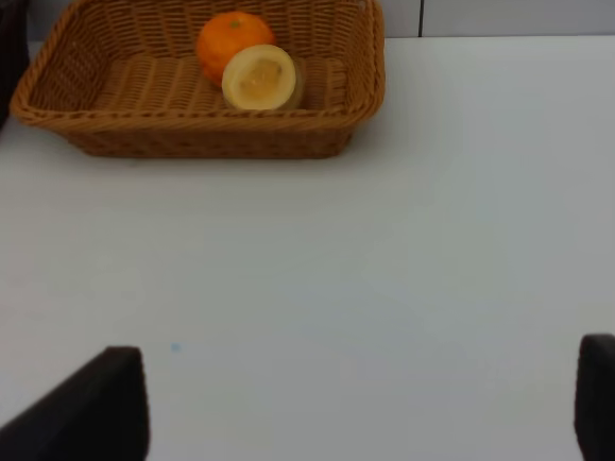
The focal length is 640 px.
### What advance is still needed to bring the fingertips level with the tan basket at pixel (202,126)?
361 millimeters

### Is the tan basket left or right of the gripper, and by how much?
Left by 104 millimeters

